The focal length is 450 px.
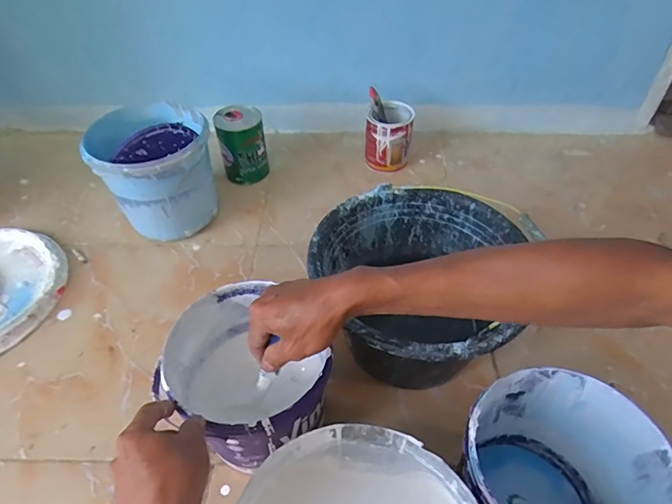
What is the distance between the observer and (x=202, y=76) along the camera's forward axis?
43.25 inches

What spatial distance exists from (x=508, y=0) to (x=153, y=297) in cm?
78.8

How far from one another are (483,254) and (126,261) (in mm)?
701

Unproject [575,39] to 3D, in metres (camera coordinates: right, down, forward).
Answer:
(0.431, -0.383, 0.801)

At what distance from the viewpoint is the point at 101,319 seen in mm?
751

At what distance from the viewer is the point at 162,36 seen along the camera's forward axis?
1.018 metres

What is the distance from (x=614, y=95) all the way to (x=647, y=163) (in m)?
0.186

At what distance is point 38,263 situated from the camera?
81.8cm

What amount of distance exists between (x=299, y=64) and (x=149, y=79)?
37.0 cm

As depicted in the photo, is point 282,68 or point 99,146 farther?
point 282,68

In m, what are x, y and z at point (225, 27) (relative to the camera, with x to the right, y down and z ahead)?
(-0.248, -0.505, 1.004)

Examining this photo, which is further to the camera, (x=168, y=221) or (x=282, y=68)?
(x=282, y=68)

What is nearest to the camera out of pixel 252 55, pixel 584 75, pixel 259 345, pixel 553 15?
pixel 259 345

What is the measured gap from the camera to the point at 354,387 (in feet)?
2.140

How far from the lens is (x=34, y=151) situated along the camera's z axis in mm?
1047

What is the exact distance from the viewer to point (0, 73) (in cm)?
105.9

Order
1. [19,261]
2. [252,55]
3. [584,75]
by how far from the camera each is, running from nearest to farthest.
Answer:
[19,261] < [584,75] < [252,55]

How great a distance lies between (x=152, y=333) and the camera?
0.726 metres

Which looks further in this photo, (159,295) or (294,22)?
(294,22)

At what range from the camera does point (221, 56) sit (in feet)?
3.489

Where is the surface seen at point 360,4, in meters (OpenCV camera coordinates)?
(0.048, -0.488, 0.879)

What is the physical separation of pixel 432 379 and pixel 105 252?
25.40 inches

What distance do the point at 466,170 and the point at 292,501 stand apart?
753 mm
